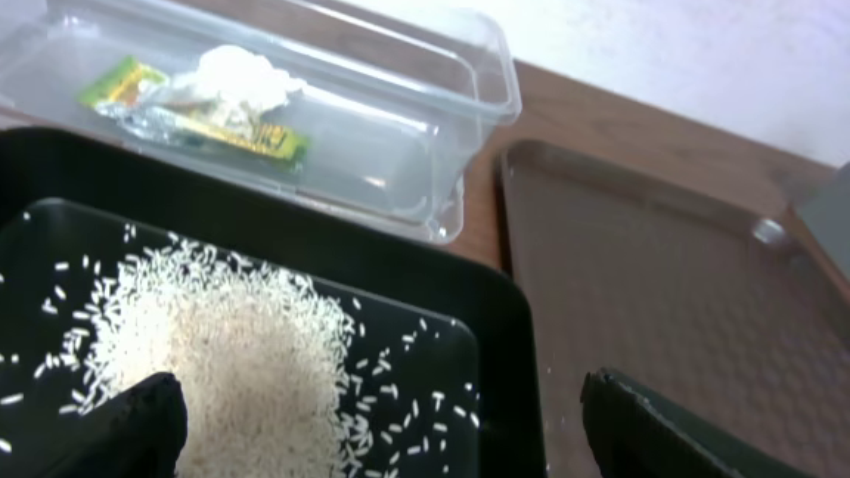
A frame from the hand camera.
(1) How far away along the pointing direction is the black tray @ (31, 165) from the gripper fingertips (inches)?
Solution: 6.0 in
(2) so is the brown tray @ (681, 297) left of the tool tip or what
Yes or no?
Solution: no
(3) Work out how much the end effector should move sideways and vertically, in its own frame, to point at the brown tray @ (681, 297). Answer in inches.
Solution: right by 8.7 in, then down by 5.0 in
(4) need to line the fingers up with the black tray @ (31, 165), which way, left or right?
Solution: left
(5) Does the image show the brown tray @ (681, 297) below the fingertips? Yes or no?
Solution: no
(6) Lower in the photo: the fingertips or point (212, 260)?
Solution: the fingertips
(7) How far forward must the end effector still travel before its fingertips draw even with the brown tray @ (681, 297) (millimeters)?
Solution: 220 mm
